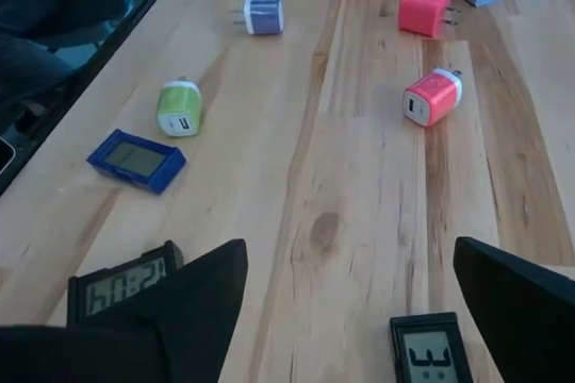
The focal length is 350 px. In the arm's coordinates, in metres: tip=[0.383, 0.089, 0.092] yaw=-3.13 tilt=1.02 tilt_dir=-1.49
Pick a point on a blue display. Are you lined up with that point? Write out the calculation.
Blue display: at (137, 160)
Spot straight below the gripper: (363, 337)
Gap right in the picture ≈ -0.160 m
Gap up in the picture ≈ 0.121 m
Picture right, in the arm's axes = (cos(yaw), sin(yaw)) = (cos(-3.13), sin(-3.13)) = (-1.000, -0.012)
Picture up, in the arm's axes = (-sin(yaw), cos(yaw)) = (0.012, -1.000)
Move = gap right * picture right + gap up * picture up = -0.160 * (-1.000, -0.012) + 0.121 * (0.012, -1.000) = (0.161, -0.119) m
New position = tip + move = (0.383, 0.089) + (0.161, -0.119) = (0.544, -0.030) m
Length of the move = sqrt(0.161^2 + (-0.119)^2) = 0.200 m
Lined up (within 0.02 m)? 0.200 >= 0.02, so no
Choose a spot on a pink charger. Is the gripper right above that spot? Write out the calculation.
Pink charger: at (431, 96)
Spot straight below the gripper: (363, 337)
Gap right in the picture ≈ 0.060 m
Gap up in the picture ≈ 0.157 m
Picture right, in the arm's axes = (cos(yaw), sin(yaw)) = (cos(-3.13), sin(-3.13)) = (-1.000, -0.012)
Picture up, in the arm's axes = (-sin(yaw), cos(yaw)) = (0.012, -1.000)
Move = gap right * picture right + gap up * picture up = 0.060 * (-1.000, -0.012) + 0.157 * (0.012, -1.000) = (-0.058, -0.158) m
New position = tip + move = (0.383, 0.089) + (-0.058, -0.158) = (0.325, -0.069) m
Length of the move = sqrt((-0.058)^2 + (-0.158)^2) = 0.168 m
Lined up (within 0.02 m)? 0.168 >= 0.02, so no
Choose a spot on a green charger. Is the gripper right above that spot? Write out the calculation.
Green charger: at (178, 109)
Spot straight below the gripper: (363, 337)
Gap right in the picture ≈ -0.130 m
Gap up in the picture ≈ 0.158 m
Picture right, in the arm's axes = (cos(yaw), sin(yaw)) = (cos(-3.13), sin(-3.13)) = (-1.000, -0.012)
Picture up, in the arm's axes = (-sin(yaw), cos(yaw)) = (0.012, -1.000)
Move = gap right * picture right + gap up * picture up = -0.130 * (-1.000, -0.012) + 0.158 * (0.012, -1.000) = (0.132, -0.156) m
New position = tip + move = (0.383, 0.089) + (0.132, -0.156) = (0.515, -0.067) m
Length of the move = sqrt(0.132^2 + (-0.156)^2) = 0.204 m
Lined up (within 0.02 m)? 0.204 >= 0.02, so no
